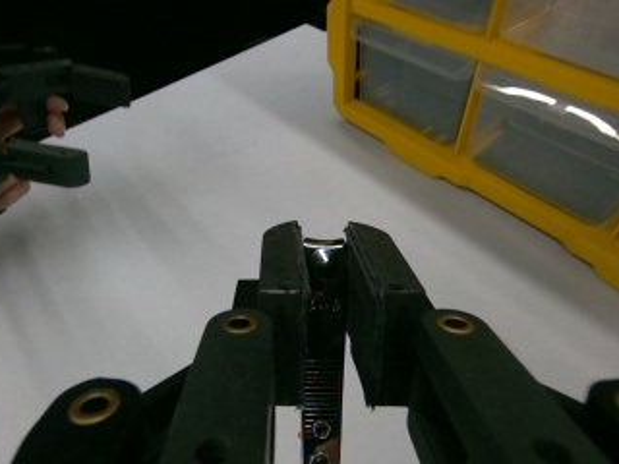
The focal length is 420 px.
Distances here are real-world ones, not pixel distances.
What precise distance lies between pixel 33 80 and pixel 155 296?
17.1cm

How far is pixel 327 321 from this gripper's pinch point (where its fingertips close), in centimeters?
2.3

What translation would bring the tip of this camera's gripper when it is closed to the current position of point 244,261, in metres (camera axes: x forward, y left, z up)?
(0.205, 0.052, -0.016)

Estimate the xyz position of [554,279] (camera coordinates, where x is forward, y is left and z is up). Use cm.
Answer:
(29.4, -16.6, -3.2)

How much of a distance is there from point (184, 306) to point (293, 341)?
0.24 metres

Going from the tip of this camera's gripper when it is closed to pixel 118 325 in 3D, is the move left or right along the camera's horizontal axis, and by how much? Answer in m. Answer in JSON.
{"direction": "left", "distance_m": 0.137}

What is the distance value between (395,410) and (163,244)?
212 millimetres

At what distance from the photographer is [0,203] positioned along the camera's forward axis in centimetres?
29.2

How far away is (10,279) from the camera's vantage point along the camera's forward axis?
0.32m

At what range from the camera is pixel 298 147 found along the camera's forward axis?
1.323 ft

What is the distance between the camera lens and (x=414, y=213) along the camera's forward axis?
34.0 cm

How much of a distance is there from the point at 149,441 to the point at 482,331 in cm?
5.3

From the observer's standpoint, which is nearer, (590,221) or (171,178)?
(590,221)

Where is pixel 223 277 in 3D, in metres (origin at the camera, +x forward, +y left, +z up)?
(0.309, 0.064, -0.034)

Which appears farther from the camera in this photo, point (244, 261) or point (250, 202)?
point (250, 202)

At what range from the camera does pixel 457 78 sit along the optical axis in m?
0.30

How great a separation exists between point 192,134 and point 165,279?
18.2cm

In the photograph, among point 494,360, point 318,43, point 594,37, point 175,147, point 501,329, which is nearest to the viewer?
point 494,360

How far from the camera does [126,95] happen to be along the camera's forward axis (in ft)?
0.99

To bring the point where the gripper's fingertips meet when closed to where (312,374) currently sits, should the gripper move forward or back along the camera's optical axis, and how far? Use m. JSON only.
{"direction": "back", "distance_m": 0.019}

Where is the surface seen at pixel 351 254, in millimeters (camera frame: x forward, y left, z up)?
(92, -9, -5)

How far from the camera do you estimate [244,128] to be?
431mm

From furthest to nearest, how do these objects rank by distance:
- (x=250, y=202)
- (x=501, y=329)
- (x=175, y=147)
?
(x=175, y=147)
(x=250, y=202)
(x=501, y=329)

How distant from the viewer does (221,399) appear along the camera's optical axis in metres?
0.05

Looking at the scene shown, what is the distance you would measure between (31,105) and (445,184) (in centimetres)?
32.4

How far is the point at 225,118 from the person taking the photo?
1.455 ft
